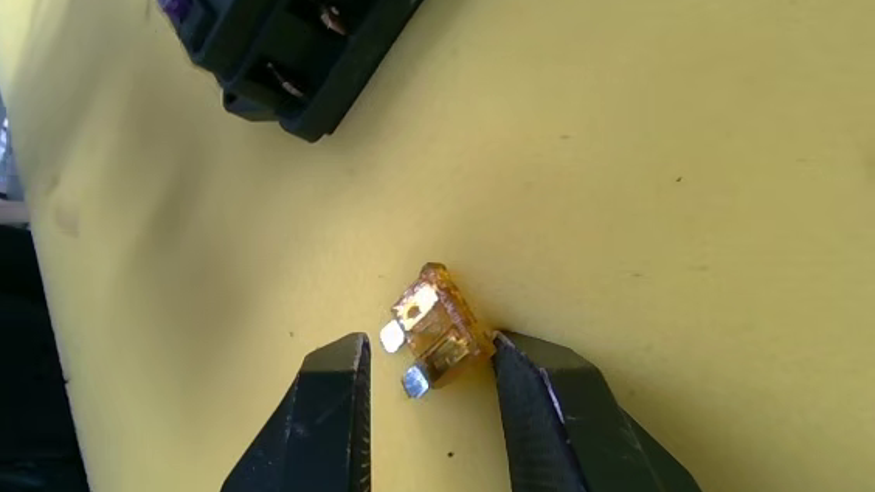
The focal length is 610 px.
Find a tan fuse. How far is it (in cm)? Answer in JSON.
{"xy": [435, 329], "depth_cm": 10.3}
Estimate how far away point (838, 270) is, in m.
0.068
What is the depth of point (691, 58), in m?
0.080
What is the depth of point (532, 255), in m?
0.095
